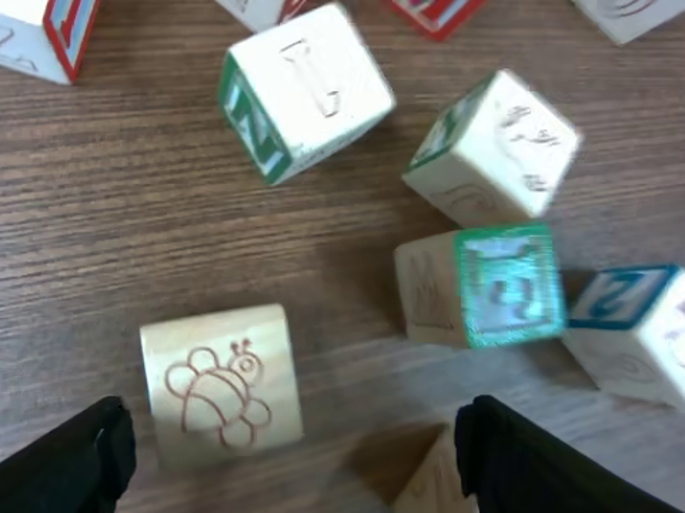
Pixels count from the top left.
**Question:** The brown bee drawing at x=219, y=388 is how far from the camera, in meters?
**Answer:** 0.096 meters

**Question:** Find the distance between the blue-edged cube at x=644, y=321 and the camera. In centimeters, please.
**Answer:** 13.7 centimeters

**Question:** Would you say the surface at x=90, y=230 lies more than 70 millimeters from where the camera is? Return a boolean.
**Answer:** true

